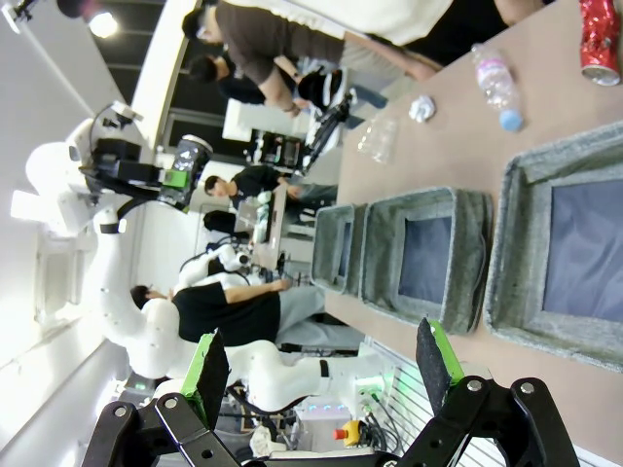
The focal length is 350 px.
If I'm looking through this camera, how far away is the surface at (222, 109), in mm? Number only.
6074
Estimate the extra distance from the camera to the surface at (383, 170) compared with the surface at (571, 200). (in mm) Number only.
538
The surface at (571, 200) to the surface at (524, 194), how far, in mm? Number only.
68
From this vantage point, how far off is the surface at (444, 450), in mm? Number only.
71
